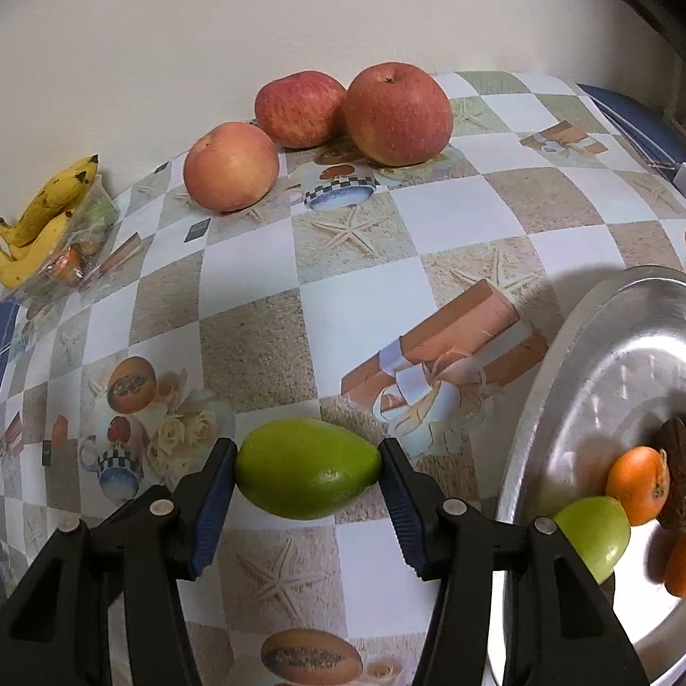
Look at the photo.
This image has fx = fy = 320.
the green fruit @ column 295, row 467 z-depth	10.2 centimetres
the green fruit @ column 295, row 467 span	5.1 centimetres
